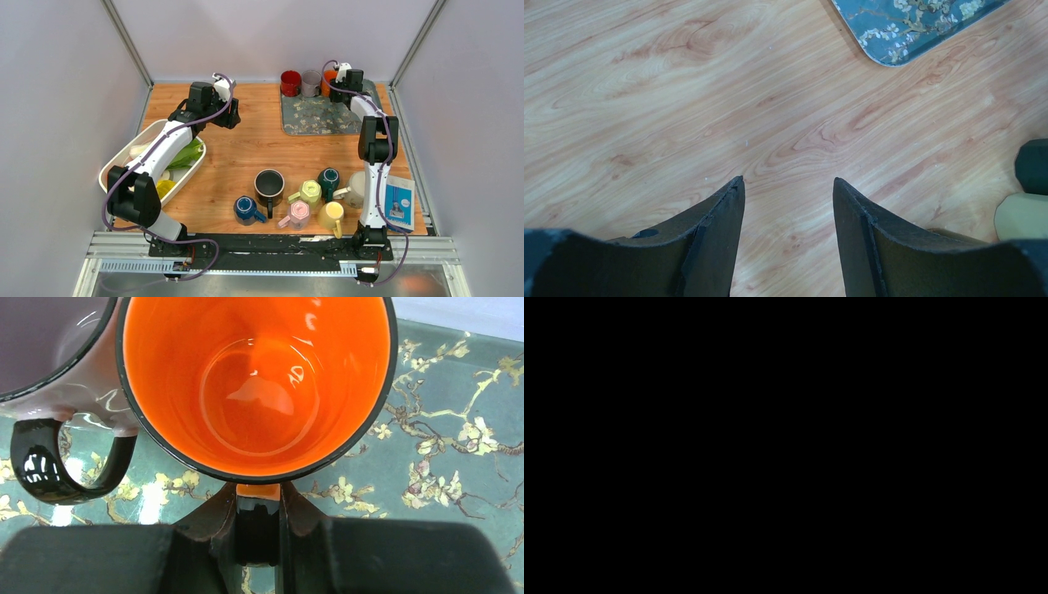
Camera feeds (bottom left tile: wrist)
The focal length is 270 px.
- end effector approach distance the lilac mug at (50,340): 0.06 metres
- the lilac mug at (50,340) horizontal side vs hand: Left
